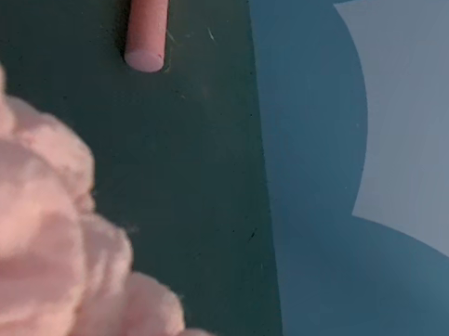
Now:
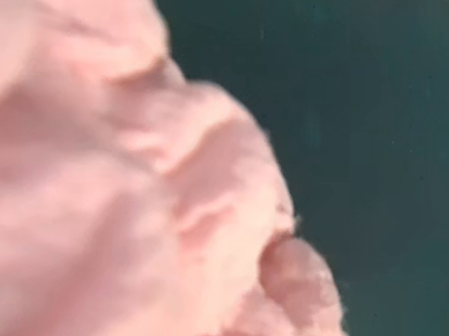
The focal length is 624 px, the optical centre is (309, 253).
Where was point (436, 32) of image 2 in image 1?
[159, 100]
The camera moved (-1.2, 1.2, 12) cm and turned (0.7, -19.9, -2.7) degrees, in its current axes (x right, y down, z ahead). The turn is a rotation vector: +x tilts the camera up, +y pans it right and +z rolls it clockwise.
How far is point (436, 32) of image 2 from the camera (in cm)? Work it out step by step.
In image 1: (159, 100)
Lens distortion: small, but non-square pixels can throw off triangulation
Depth ≈ 32.9 cm
